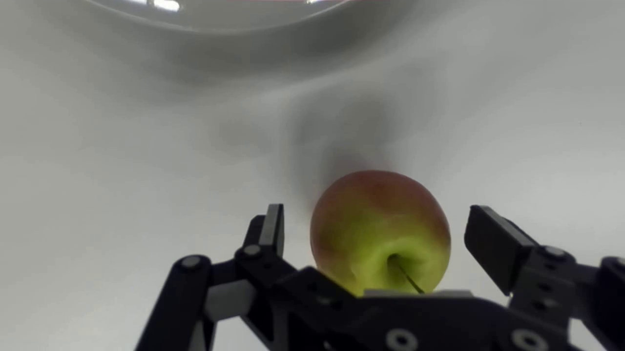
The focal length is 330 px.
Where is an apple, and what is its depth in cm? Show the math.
Location: (378, 224)
Edges: (310, 234), (449, 230)
Span in the image = √((449 − 310)² + (234 − 230)²) = 139 px
Actual span ≈ 6.2 cm
Distance from the camera = focal length × actual span ÷ span in the image = 330 × 6.2 ÷ 139 = 14.7 cm
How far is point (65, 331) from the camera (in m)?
0.201
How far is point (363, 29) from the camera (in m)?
0.168
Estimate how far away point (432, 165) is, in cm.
19.8
